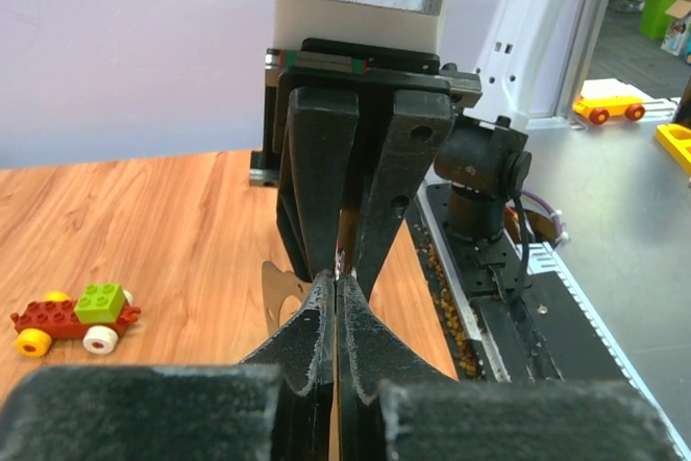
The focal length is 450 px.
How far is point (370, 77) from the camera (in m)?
0.149
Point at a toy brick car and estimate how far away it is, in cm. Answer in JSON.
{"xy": [95, 318], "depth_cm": 40.9}
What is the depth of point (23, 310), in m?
0.467
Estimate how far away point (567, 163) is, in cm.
64.9
